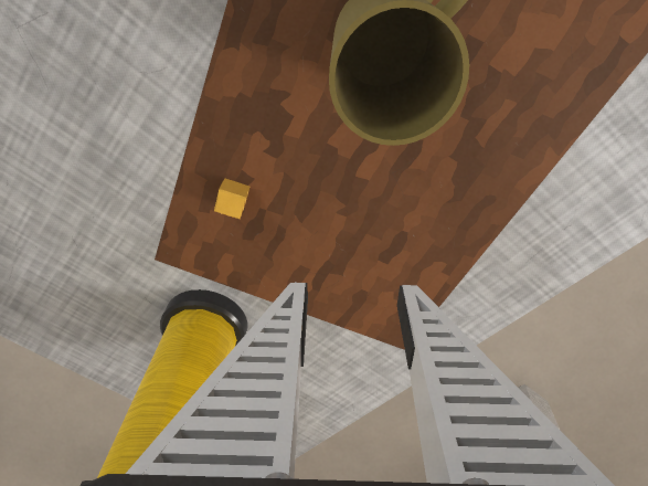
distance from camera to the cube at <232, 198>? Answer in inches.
about 14.5 inches
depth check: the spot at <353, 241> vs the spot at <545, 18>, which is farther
the spot at <353, 241>
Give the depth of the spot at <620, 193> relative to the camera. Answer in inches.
about 14.8 inches
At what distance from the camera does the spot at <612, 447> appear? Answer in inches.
about 82.7 inches
